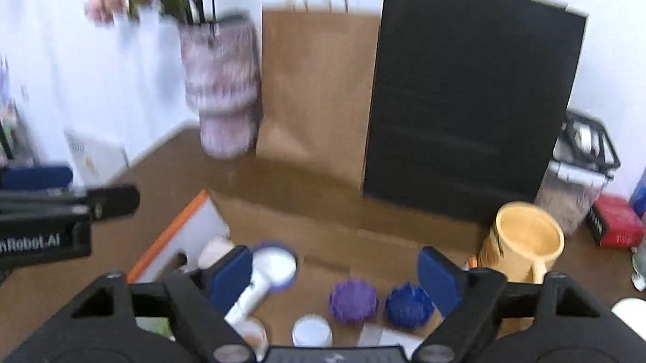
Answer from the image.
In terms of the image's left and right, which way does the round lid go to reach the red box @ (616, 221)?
Right.
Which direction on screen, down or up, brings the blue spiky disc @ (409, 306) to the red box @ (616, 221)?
Up.
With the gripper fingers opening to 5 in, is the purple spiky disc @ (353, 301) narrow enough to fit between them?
Yep.
